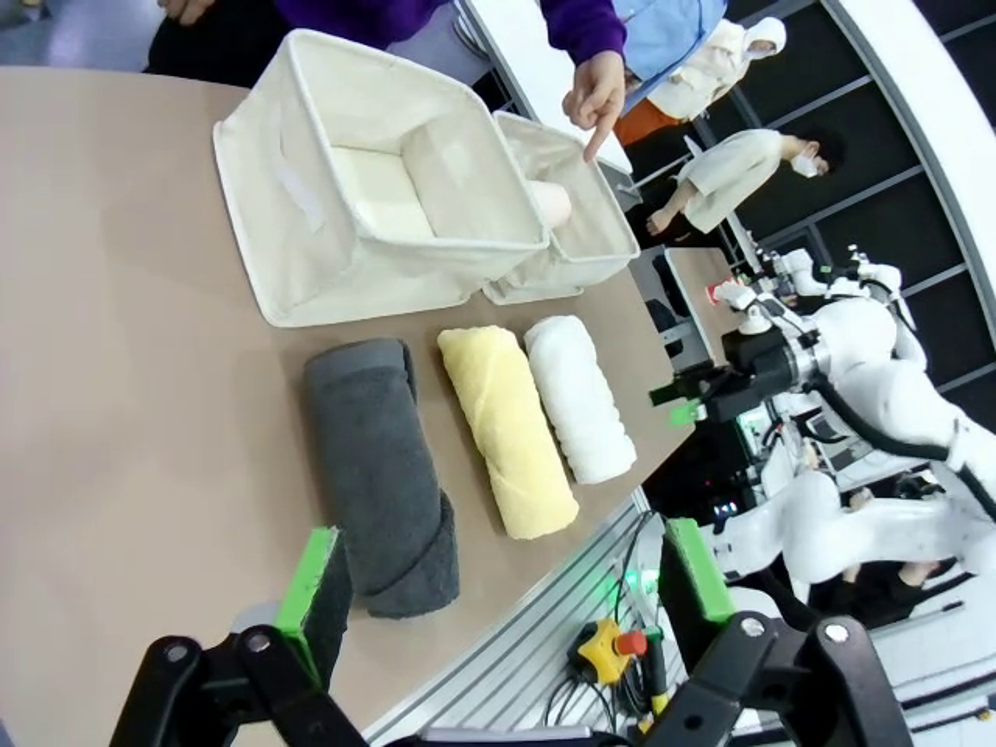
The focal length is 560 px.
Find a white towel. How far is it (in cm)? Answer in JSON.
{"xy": [571, 385], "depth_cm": 66.3}
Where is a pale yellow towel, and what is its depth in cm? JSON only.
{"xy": [489, 372], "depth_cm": 54.5}
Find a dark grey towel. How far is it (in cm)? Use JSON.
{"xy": [392, 509], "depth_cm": 38.4}
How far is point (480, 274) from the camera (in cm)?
57.1
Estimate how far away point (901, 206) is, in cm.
333.5
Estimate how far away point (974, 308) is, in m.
3.152
